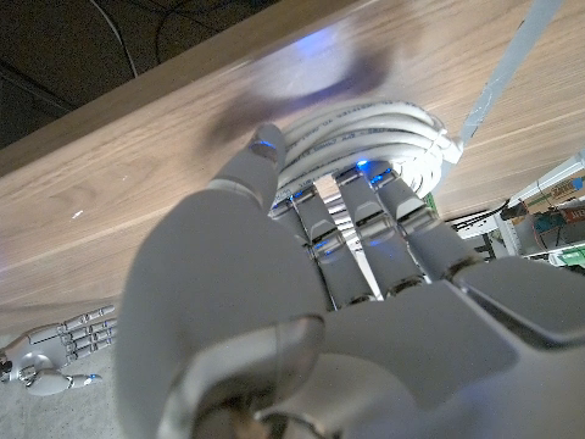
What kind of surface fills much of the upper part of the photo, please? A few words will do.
A light wood-grain surface

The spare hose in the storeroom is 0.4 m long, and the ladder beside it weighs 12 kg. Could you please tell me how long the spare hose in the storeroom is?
The spare hose is 0.4 m long.

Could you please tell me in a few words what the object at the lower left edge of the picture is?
A grey robotic hand

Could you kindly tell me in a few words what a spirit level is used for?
Checking that surfaces are level

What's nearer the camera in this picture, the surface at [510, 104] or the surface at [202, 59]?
the surface at [202, 59]

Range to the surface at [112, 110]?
16.7 cm

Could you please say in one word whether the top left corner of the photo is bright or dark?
Dark

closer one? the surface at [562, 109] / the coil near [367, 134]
the coil near [367, 134]

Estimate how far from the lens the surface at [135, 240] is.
34.3 cm

